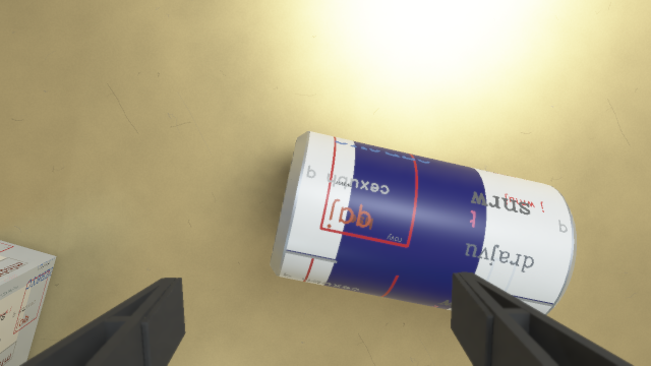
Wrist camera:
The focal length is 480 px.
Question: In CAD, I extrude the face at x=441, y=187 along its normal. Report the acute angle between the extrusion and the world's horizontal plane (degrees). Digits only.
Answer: 47

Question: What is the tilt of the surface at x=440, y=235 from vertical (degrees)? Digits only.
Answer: 83

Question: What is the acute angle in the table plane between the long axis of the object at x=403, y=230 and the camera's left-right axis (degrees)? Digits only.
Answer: 13

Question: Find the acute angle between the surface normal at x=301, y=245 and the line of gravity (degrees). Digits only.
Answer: 21

